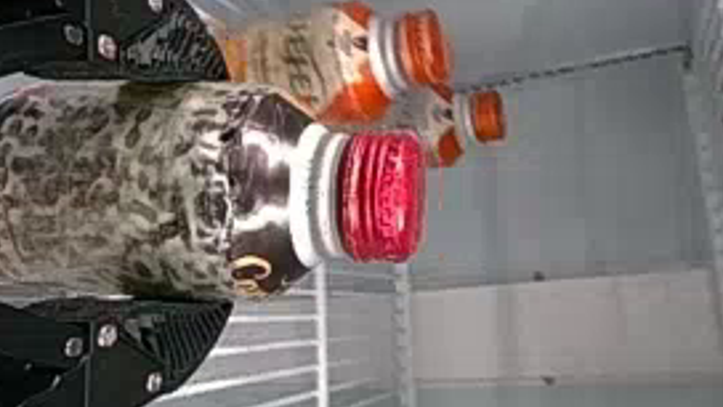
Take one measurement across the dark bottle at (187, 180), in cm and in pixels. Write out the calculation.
Actual size ≈ 5.5 cm
Edge pixels: (187, 86), (187, 296)
Size in the image = 296 − 86 = 210 px
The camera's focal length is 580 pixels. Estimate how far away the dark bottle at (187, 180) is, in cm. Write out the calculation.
Depth = focal length × actual size ÷ size in the image = 580 × 5.5 ÷ 210 = 15.2 cm
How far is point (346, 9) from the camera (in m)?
0.291
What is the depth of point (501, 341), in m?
0.529
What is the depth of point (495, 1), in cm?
41.8
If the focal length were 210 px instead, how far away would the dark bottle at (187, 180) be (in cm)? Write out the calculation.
Depth = focal length × actual size ÷ size in the image = 210 × 5.5 ÷ 210 = 5.5 cm
